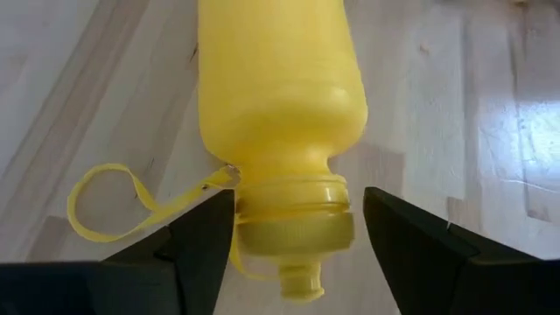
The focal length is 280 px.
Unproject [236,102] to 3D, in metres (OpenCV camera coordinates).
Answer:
(-0.015, -0.019, 0.104)

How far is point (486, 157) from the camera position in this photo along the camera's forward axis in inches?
7.43

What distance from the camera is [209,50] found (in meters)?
0.120

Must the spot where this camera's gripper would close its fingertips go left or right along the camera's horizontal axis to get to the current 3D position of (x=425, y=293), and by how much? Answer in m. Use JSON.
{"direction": "right", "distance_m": 0.026}

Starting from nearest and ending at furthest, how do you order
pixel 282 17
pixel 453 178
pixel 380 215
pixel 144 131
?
pixel 380 215 < pixel 282 17 < pixel 144 131 < pixel 453 178

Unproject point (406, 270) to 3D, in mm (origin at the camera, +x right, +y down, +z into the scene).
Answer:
(36, 32, 79)

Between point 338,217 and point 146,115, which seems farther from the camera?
point 146,115

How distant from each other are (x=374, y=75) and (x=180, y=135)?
0.132 metres

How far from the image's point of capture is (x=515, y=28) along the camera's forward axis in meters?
0.235

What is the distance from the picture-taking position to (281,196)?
3.74 inches

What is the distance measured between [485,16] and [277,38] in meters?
0.223

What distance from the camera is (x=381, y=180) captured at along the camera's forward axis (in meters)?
0.169

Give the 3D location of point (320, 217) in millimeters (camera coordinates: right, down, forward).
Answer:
(14, 20, 95)

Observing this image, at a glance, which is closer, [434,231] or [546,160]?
[434,231]

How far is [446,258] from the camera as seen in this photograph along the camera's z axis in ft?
0.205

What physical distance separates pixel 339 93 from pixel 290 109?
0.81 inches

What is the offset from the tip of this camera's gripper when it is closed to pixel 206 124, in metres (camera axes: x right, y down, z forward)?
(-0.039, -0.031, 0.003)

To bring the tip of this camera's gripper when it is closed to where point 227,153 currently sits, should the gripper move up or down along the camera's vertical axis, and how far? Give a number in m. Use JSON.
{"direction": "up", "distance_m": 0.019}

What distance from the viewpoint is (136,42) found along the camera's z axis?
0.167 m

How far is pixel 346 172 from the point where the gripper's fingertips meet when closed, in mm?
65

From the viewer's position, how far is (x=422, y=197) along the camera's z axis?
0.171 m

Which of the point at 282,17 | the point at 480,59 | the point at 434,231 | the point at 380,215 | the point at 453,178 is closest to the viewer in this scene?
the point at 434,231

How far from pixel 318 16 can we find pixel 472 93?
152 mm

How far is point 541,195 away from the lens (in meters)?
0.187

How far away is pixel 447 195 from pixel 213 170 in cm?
14.1

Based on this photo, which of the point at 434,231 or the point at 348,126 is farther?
the point at 348,126
